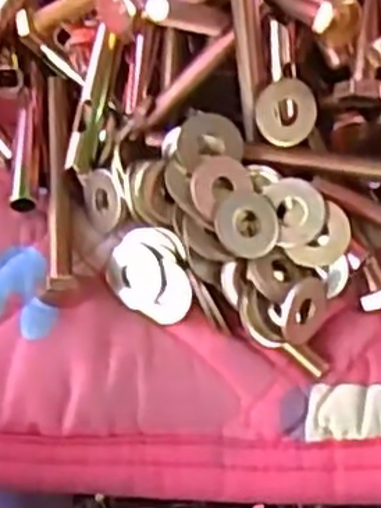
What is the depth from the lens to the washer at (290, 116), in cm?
31.1
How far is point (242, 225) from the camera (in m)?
0.294
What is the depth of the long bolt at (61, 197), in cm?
33.5
